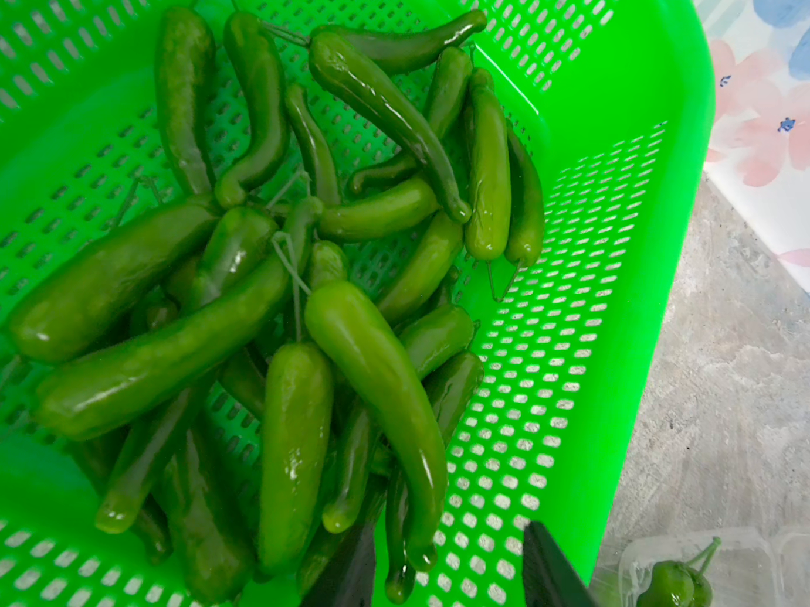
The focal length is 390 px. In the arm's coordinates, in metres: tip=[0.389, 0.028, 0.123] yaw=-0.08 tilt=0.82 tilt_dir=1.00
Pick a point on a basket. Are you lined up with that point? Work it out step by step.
Basket: at (626, 259)
Going straight down, the gripper lands at: (369, 487)
Error right in the picture ≈ 0.096 m
Error up in the picture ≈ 0.087 m
Picture right, in the arm's axes = (cos(yaw), sin(yaw)) = (cos(-0.08), sin(-0.08)) = (0.997, -0.080)
Picture up, in the arm's axes = (-sin(yaw), cos(yaw)) = (0.080, 0.997)
Move = error right × picture right + error up × picture up = 0.096 × (0.997, -0.080) + 0.087 × (0.080, 0.997) = (0.103, 0.079) m
New position = tip + move = (0.389, 0.028) + (0.103, 0.079) = (0.492, 0.107) m
Distance to move = √(0.103² + 0.079²) = 0.130 m
Lined up (within 0.02 m)? 0.130 ≥ 0.02, so no
